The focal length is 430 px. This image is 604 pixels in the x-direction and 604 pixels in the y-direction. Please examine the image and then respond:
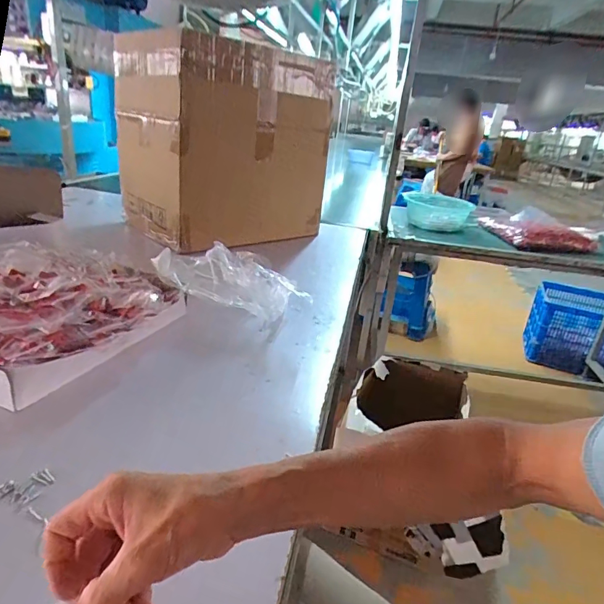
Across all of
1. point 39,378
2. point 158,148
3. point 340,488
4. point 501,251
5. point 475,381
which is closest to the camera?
point 340,488

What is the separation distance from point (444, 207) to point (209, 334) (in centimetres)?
138.2

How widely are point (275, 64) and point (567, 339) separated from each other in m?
2.284

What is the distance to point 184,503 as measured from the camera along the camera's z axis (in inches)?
10.63

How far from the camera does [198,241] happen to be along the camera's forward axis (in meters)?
1.159

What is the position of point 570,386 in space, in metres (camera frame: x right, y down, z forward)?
(1.323, 0.418, 2.111)

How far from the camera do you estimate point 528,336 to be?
2.586 m

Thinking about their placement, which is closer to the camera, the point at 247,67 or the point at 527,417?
the point at 247,67

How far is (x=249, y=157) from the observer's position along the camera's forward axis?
1378 mm

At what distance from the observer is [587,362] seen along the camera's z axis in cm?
241.2

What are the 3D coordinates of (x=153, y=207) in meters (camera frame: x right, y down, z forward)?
(-0.420, -0.266, 1.214)

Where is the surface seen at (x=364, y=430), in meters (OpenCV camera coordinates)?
(0.166, 0.344, 1.147)

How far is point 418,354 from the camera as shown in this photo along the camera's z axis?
280.3 cm

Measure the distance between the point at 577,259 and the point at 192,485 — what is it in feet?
5.928

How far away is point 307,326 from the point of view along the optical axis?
82.0cm

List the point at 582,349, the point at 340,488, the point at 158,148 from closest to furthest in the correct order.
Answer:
the point at 340,488 → the point at 158,148 → the point at 582,349

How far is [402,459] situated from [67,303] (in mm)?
504

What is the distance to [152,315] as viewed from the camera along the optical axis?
2.225 feet

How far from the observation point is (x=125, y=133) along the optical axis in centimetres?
126.2

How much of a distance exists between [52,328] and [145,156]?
2.572 ft

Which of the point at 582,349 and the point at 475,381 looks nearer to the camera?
the point at 475,381

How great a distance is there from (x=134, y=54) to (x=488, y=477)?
129.2 centimetres

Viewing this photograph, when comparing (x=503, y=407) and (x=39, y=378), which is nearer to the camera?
(x=39, y=378)
